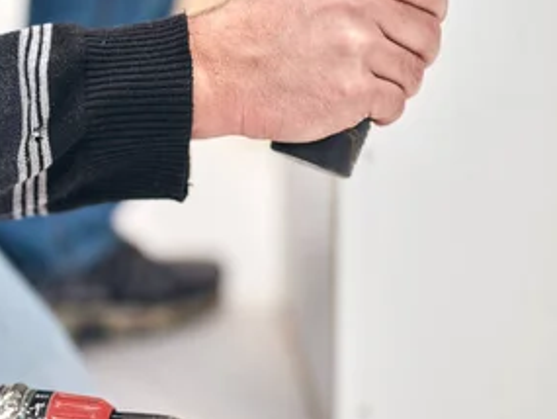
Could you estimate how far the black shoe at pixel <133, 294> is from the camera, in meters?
Roughly 1.64 m
